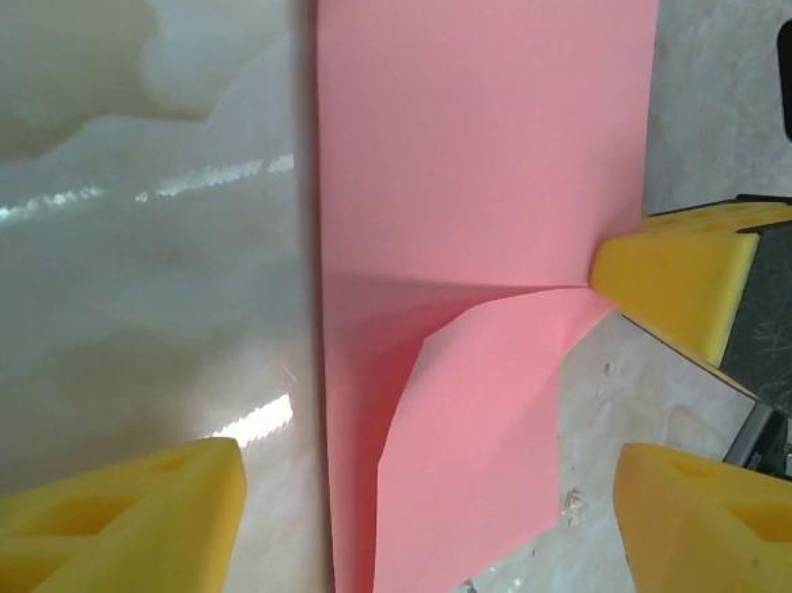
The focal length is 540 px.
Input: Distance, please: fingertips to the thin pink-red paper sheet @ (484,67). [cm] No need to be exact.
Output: About 10 cm.
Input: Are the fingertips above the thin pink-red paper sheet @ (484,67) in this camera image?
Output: No.
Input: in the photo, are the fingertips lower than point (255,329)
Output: Yes.
